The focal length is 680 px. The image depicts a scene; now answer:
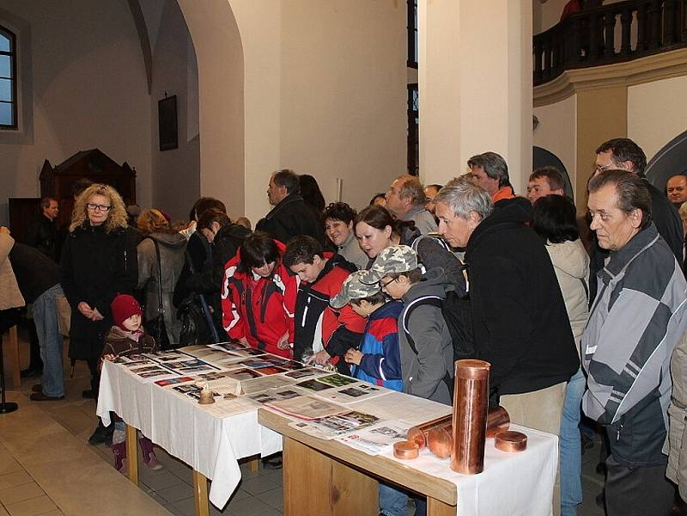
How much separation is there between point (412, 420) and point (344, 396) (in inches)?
17.0

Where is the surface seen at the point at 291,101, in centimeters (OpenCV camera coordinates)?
(-55, -167, 727)

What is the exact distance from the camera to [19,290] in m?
5.93

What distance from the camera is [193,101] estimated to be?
492 inches

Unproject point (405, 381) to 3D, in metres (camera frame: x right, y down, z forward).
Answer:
(0.28, 0.55, 3.05)

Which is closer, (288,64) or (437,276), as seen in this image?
(437,276)

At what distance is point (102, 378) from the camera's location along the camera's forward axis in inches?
156

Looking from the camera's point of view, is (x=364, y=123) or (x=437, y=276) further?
(x=364, y=123)

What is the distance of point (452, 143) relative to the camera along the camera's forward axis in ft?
18.6

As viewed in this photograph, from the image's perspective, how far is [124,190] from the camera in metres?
13.3

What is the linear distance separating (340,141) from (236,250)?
323cm

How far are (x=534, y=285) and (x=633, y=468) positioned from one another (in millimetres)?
764

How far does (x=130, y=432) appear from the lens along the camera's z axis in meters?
3.81

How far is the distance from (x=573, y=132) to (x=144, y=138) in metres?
8.35

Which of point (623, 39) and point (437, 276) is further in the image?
point (623, 39)

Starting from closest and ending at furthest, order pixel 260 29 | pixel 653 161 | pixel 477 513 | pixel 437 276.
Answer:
pixel 477 513
pixel 437 276
pixel 260 29
pixel 653 161

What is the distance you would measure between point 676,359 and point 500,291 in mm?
633

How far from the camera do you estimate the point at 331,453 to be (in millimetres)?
2439

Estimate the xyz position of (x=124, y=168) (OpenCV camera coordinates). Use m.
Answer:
(-4.28, -1.76, 13.34)

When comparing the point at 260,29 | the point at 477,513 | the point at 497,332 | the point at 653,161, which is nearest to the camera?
the point at 477,513

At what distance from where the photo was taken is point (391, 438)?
2.45 metres

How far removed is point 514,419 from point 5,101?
1271 cm

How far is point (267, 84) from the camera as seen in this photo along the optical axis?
703 cm
